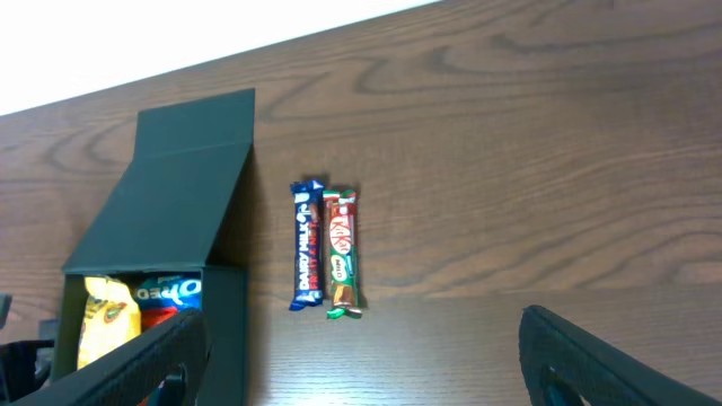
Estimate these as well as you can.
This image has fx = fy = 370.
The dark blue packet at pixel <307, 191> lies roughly 33.9 cm from the fingertips.
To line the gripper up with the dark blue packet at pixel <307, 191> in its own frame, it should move 6.0 cm left and 9.5 cm down.
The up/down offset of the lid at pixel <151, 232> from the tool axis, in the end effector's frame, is 13.8 cm down.
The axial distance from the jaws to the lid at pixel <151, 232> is 29.6 cm.
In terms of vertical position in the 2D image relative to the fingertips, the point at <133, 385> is further down.
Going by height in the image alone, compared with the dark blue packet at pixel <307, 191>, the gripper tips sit lower.
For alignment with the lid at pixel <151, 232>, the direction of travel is left.
